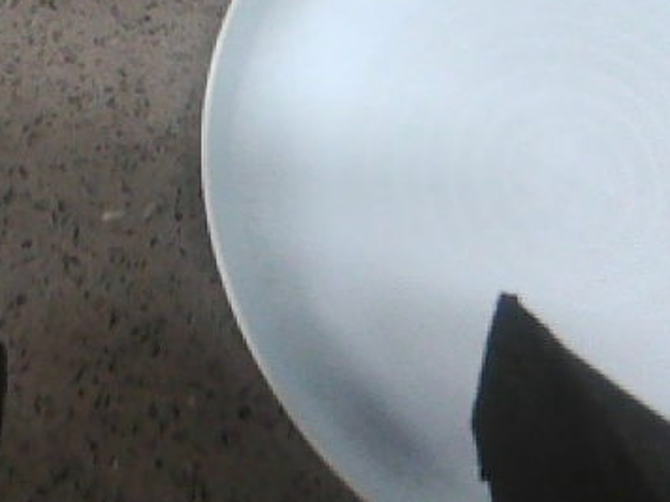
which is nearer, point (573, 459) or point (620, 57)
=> Should be point (573, 459).
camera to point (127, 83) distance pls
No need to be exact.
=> The depth is 22 centimetres.
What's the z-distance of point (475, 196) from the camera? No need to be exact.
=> The camera is 23 centimetres from point (475, 196).
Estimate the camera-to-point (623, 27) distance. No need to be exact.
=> 25 centimetres or so.
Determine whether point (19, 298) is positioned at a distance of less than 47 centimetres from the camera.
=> yes
